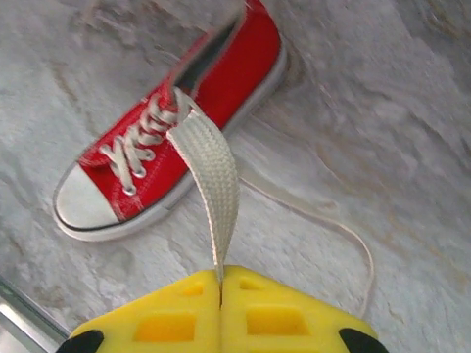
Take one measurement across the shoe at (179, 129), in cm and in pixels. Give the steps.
Physical size ≈ 23.9 cm
Opposite edges: (72, 236), (277, 32)
Apparent size = √((277 - 72)² + (236 - 32)²) = 289 px
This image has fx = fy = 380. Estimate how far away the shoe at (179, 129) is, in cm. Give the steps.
Depth = focal length · physical size / apparent size = 380 · 23.9 / 289 = 31.4 cm
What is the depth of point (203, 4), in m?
0.386
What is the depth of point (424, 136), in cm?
28.7
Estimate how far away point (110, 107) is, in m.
0.389
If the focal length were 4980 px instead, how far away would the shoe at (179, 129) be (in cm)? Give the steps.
Depth = focal length · physical size / apparent size = 4980 · 23.9 / 289 = 411.8 cm
